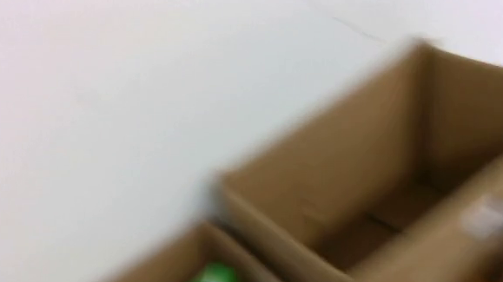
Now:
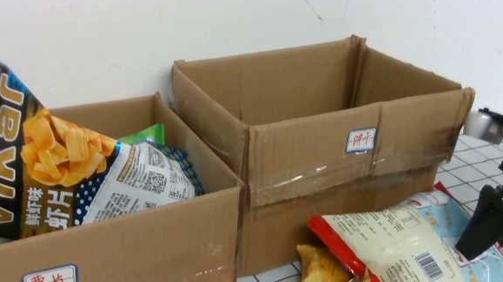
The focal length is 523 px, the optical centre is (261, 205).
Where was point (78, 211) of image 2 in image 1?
out of view
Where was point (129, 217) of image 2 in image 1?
out of view
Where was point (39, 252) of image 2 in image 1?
out of view
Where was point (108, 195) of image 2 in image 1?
out of view
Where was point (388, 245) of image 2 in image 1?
out of view
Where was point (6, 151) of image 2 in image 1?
out of view
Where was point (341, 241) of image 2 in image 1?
out of view
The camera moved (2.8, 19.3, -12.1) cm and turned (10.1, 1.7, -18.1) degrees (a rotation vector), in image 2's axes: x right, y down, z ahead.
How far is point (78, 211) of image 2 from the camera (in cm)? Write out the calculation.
Match in image 1: out of view, so can't triangulate
Depth by eye ≈ 43.0 cm
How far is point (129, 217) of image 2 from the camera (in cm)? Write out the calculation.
Match in image 1: out of view, so can't triangulate
Depth by eye ≈ 40.0 cm
